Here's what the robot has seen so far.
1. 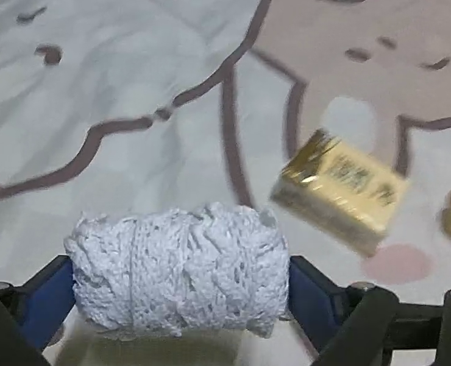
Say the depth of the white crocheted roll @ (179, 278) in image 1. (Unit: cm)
About 13.0 centimetres
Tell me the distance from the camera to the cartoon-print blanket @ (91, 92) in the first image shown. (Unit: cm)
About 33.8 centimetres
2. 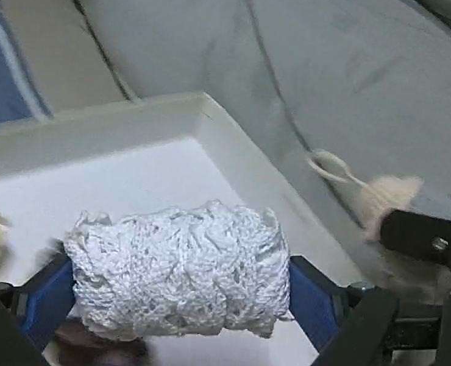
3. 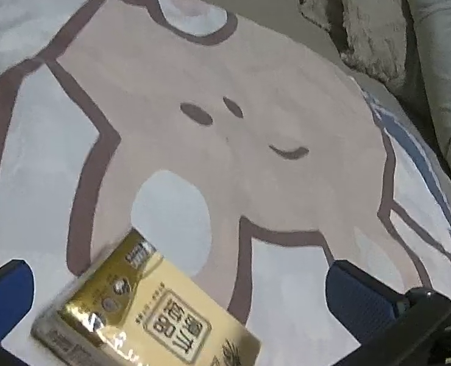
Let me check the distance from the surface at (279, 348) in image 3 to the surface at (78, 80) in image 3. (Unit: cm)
About 17.9 centimetres
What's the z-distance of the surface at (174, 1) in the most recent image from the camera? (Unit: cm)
About 36.5 centimetres
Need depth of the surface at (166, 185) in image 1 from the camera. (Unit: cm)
About 28.7 centimetres
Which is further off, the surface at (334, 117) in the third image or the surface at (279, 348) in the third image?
The surface at (334, 117) in the third image
